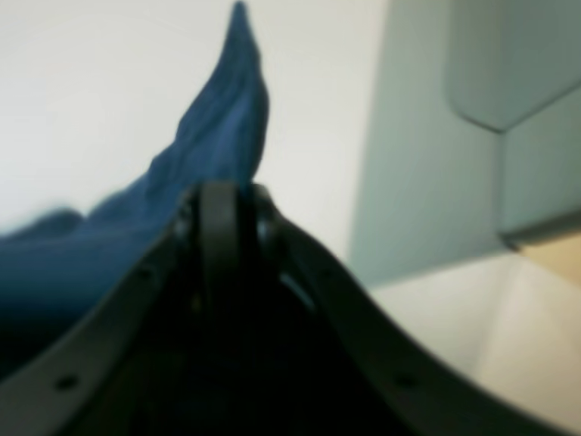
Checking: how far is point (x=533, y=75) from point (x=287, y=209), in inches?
Approx. 9.4 inches.
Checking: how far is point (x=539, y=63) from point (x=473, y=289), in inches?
Approx. 7.5 inches.
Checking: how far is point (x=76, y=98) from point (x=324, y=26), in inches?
Approx. 7.7 inches.
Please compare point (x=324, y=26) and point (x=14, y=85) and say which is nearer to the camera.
Point (x=14, y=85).
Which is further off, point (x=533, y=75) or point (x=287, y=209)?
Point (x=533, y=75).
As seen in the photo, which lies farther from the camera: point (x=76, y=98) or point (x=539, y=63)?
Point (x=539, y=63).
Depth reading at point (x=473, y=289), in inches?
Approx. 12.5 inches.
